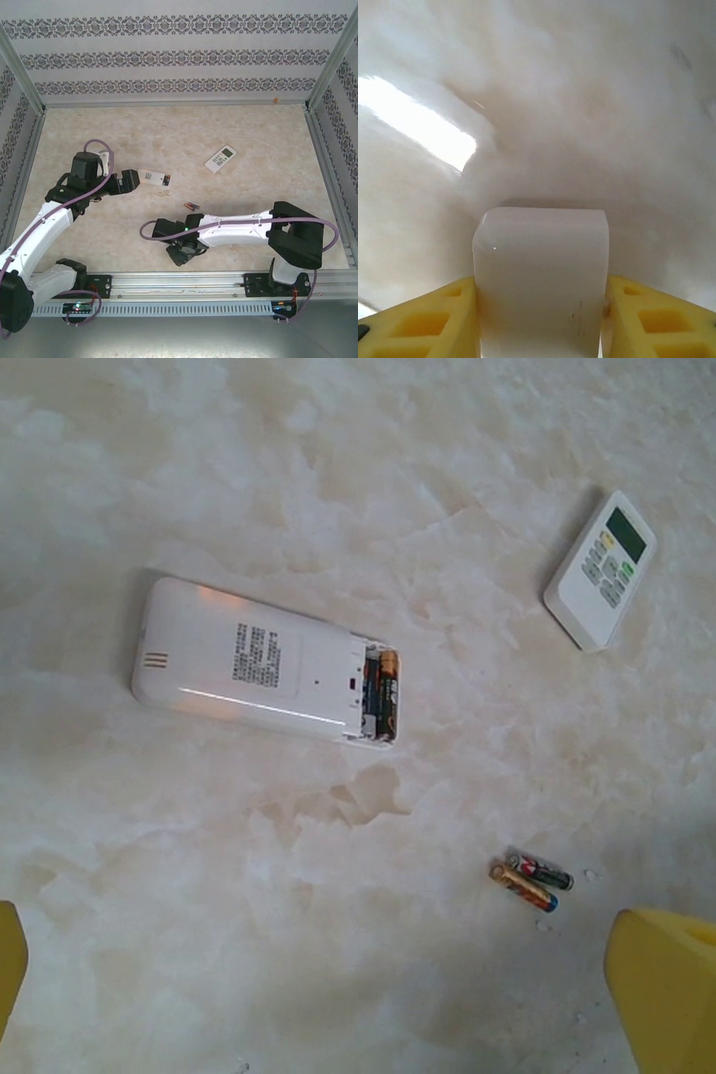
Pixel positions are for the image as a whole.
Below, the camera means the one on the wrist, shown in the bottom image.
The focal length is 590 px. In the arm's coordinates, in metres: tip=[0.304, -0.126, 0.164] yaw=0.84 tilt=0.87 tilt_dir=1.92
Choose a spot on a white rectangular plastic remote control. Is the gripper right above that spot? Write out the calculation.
White rectangular plastic remote control: at (263, 664)
Going straight down, the gripper lands at: (117, 909)
Gap right in the picture ≈ 0.047 m
Gap up in the picture ≈ 0.102 m
Picture right, in the arm's axes = (cos(yaw), sin(yaw)) = (cos(0.84), sin(0.84)) = (0.667, 0.745)
Picture up, in the arm's axes = (-sin(yaw), cos(yaw)) = (-0.745, 0.667)
Move = gap right × picture right + gap up × picture up = 0.047 × (0.667, 0.745) + 0.102 × (-0.745, 0.667) = (-0.045, 0.103) m
Goal = tip + move = (0.304, -0.126) + (-0.045, 0.103) = (0.259, -0.023) m
Distance to move = √((-0.045)² + 0.103²) = 0.112 m
Lined up (within 0.02 m)? 0.112 ≥ 0.02, so no
